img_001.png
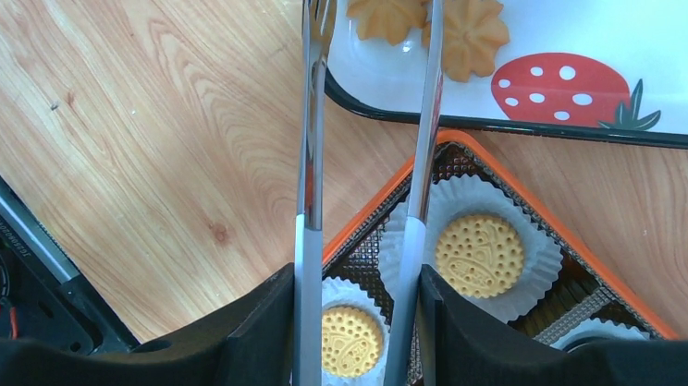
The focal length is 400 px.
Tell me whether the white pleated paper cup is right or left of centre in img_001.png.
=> right
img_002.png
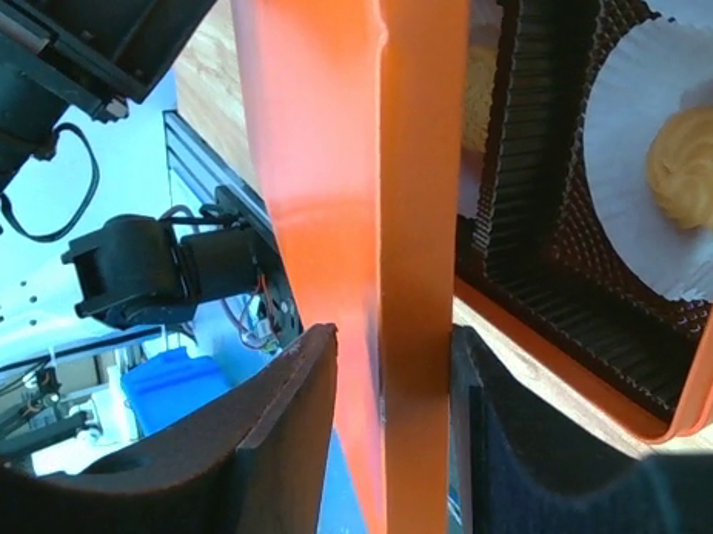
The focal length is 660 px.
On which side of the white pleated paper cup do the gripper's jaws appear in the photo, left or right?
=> left
